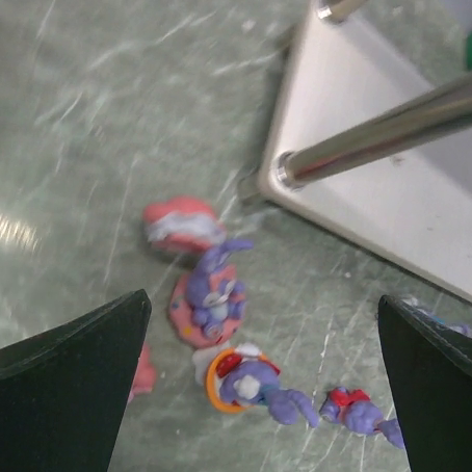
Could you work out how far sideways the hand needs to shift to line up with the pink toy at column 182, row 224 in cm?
5.6 centimetres to the left or so.
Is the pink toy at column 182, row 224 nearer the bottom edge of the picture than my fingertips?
No.
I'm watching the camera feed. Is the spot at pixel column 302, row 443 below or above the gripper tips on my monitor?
In the photo, the spot at pixel column 302, row 443 is below the gripper tips.
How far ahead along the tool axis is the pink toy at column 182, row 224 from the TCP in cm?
That'd be 9.7 centimetres.
